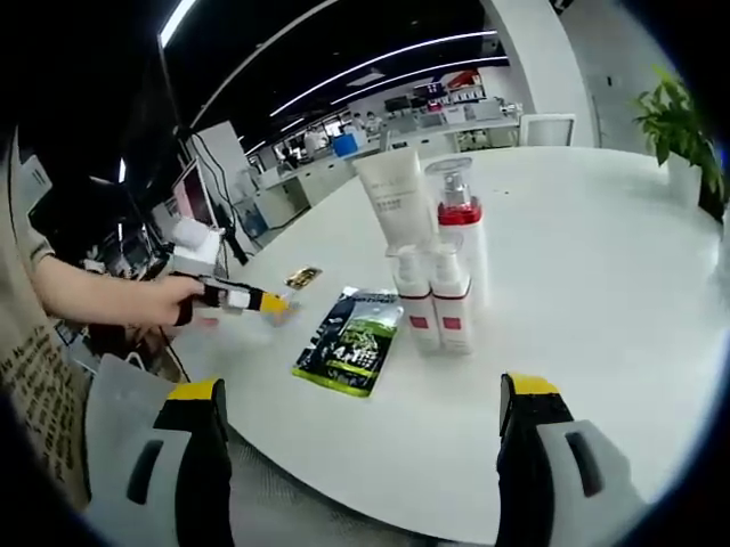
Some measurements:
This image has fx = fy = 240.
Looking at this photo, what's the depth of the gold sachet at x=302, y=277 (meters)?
approximately 0.479m

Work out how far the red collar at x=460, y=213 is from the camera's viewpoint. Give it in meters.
approximately 0.180m

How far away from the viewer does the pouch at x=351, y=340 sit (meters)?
approximately 0.287m

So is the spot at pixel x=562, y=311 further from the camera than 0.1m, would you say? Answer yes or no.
yes

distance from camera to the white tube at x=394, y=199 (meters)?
approximately 0.204m

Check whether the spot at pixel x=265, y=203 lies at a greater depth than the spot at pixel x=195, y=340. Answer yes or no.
yes

